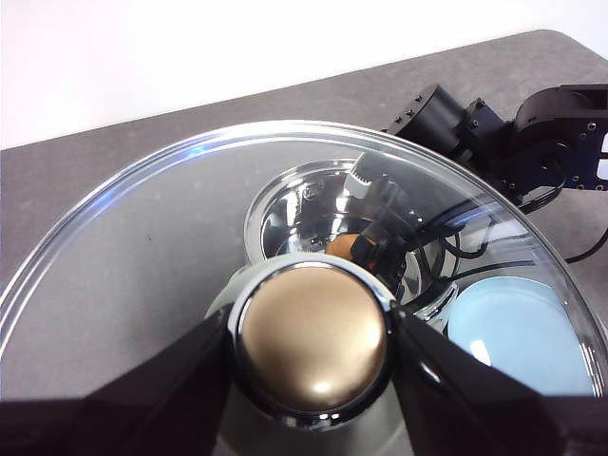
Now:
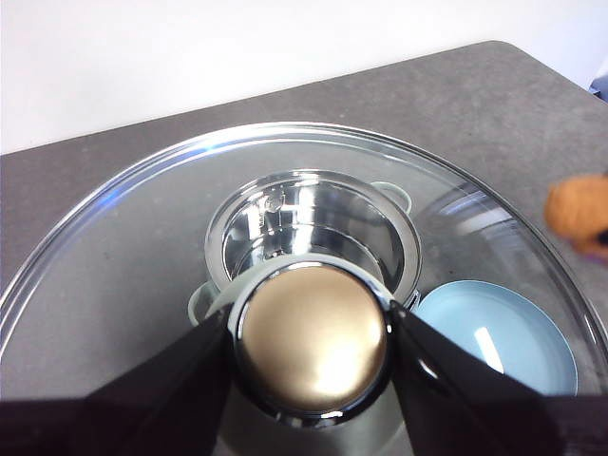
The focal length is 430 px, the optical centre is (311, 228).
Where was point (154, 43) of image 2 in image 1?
[199, 30]
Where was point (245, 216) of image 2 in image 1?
[284, 202]
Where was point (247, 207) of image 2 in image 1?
[286, 194]
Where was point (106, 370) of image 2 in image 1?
[147, 347]
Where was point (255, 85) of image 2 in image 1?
[295, 73]
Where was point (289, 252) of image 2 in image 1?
[325, 240]
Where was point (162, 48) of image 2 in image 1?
[207, 36]
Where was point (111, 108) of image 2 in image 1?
[156, 95]
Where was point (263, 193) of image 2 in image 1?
[303, 180]
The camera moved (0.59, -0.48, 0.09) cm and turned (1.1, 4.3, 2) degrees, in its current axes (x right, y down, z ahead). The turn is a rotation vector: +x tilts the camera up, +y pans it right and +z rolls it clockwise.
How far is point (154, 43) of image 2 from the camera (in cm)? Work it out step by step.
Same point in image 1: (199, 30)
Lens distortion: small
Corrected for the turn = (199, 30) rotated by (-1.1, -4.3, -2) degrees = (158, 40)
Disparity in x = 158 - 154 = 4 px, too small to triangulate
Depth by eye ≈ 72.8 cm
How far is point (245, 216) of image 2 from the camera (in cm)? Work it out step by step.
Same point in image 1: (284, 202)
Lens distortion: small
Corrected for the turn = (284, 202) rotated by (-1.1, -4.3, -2) degrees = (251, 212)
Disparity in x = 251 - 245 = 6 px, too small to triangulate
Depth by eye ≈ 51.0 cm
